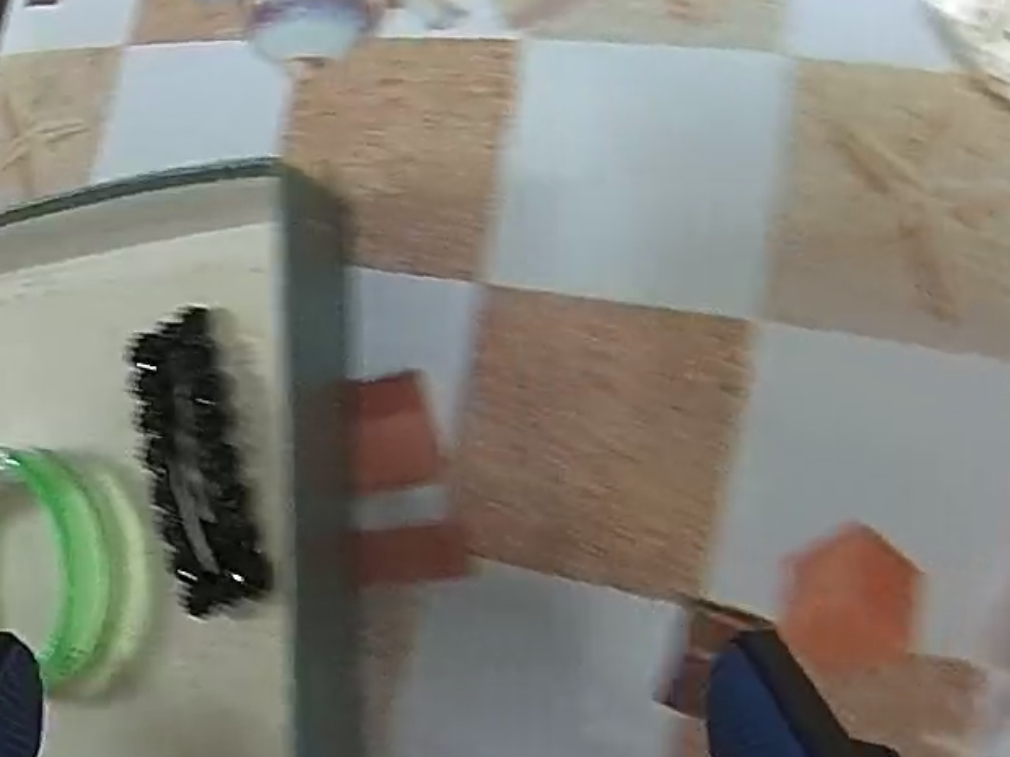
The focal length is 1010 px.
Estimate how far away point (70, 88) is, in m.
0.307
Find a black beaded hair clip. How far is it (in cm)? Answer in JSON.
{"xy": [184, 407], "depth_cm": 26.1}
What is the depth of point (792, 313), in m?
0.203
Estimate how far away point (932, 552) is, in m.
0.184
